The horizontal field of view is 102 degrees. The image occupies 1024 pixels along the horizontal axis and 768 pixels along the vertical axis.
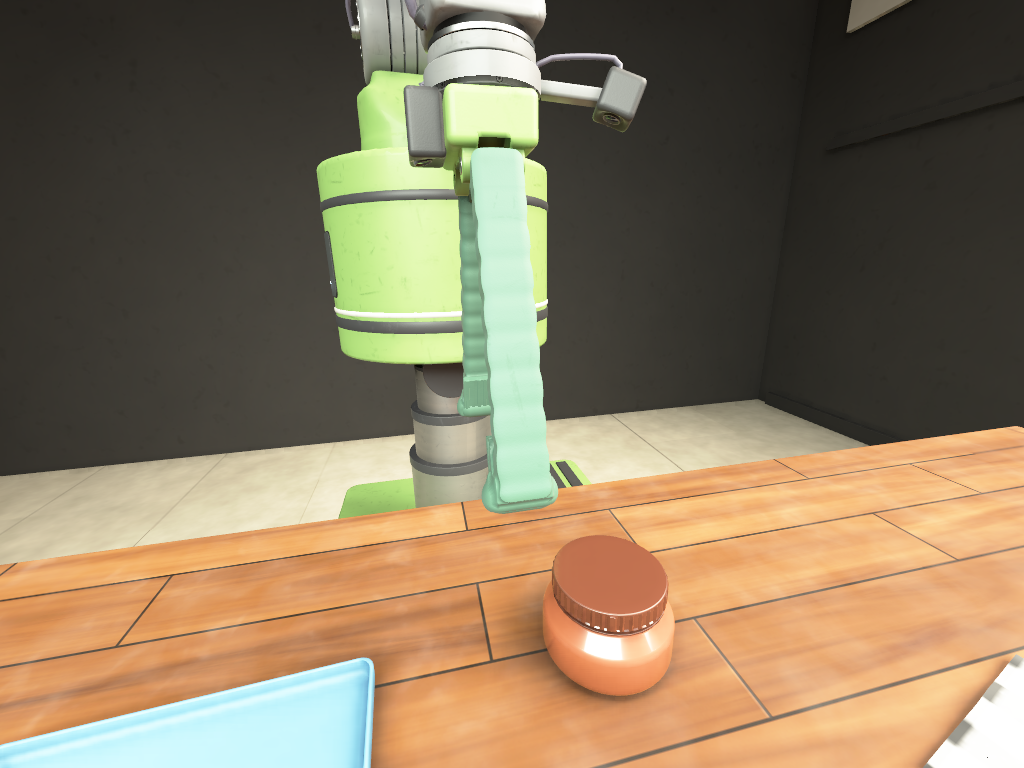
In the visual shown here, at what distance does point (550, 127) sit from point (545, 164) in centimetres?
18.9

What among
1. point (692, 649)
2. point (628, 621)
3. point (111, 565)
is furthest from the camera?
point (111, 565)

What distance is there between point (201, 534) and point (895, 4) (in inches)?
158.16

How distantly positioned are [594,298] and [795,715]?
2518 millimetres

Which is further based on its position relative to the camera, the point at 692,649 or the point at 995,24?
the point at 995,24

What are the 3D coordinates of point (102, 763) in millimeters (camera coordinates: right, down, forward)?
(-241, 223, 244)

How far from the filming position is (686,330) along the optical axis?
2.845 meters

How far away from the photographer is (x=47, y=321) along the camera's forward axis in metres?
2.063

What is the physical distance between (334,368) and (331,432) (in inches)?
15.77

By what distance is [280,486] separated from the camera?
6.683 ft

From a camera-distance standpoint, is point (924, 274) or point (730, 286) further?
point (730, 286)

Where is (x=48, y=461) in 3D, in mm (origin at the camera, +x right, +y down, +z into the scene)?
(-2491, 416, 2230)

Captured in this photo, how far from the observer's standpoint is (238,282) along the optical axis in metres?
2.194

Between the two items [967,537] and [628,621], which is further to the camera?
[967,537]

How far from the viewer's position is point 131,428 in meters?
2.273

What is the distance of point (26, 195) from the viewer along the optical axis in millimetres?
1917

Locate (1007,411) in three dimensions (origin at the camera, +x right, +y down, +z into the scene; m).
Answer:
(2.133, 0.118, 1.786)

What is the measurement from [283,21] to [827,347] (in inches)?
134.41

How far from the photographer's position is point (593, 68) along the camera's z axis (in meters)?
2.281

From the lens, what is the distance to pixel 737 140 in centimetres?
256.3

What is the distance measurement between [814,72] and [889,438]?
2.196 meters

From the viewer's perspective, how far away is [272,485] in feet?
6.719

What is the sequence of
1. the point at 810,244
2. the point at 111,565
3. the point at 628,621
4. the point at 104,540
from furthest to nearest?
the point at 810,244, the point at 104,540, the point at 111,565, the point at 628,621
